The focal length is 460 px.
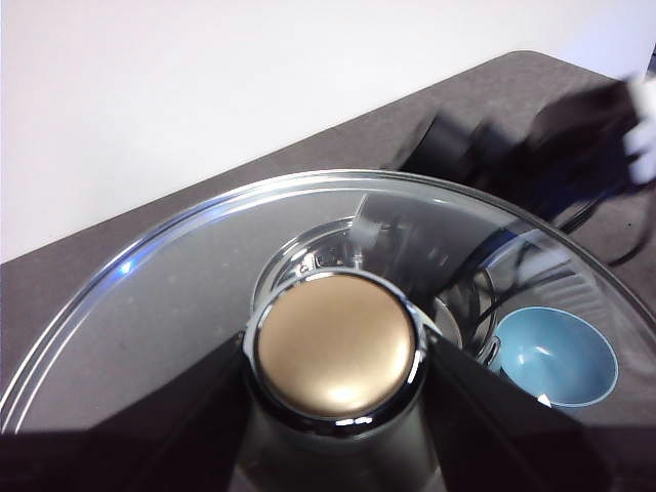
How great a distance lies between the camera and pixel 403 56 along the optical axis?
969 mm

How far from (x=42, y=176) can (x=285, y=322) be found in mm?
763

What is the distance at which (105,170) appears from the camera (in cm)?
76.6

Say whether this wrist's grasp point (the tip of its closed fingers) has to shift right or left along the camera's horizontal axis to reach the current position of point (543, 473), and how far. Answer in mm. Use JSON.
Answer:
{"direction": "right", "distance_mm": 29}

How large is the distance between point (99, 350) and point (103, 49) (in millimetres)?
639

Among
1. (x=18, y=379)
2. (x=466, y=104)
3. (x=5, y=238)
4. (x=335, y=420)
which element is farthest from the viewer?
(x=466, y=104)

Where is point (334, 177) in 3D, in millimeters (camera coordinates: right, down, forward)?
(0, -31, 209)

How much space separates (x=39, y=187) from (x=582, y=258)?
0.78 metres

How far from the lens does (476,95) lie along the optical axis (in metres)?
0.99

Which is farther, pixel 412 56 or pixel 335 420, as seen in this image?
pixel 412 56

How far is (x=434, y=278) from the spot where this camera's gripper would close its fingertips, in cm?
9.5

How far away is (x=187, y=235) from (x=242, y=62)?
2.217 ft

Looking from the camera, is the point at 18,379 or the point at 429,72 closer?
the point at 18,379

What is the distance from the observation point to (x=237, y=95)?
2.686 ft

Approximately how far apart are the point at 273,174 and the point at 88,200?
312mm

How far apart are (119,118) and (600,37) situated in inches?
50.18

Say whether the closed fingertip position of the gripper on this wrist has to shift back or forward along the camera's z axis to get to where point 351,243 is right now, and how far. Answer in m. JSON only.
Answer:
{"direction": "forward", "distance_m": 0.076}

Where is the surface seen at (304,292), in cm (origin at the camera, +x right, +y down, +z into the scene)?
(-0.7, 1.1, 11.0)

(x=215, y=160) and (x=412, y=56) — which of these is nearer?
(x=215, y=160)

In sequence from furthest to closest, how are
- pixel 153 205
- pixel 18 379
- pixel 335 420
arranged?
pixel 153 205, pixel 18 379, pixel 335 420

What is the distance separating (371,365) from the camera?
0.315 feet

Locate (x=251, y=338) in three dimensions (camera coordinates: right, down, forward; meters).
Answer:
(-0.019, 0.021, 0.105)

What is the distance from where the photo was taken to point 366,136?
3.039ft

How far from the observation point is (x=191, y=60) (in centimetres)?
74.3

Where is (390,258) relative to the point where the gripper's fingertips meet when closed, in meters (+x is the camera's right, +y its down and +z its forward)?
(0.025, -0.021, 0.078)

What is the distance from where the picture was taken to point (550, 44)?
3.933 feet

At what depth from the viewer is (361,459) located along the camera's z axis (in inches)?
4.12
